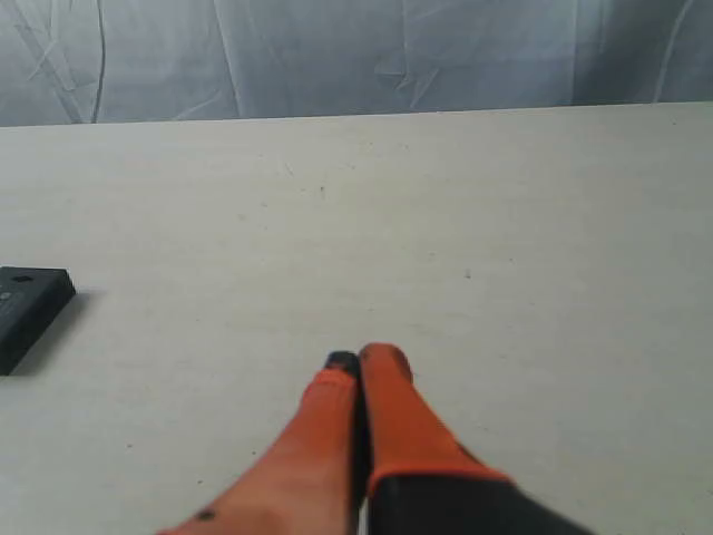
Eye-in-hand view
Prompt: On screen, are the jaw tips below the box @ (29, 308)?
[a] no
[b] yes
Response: b

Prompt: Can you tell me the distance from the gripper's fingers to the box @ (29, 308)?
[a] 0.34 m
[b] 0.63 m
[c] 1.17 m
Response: a

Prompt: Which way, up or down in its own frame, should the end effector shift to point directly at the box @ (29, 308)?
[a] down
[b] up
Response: a

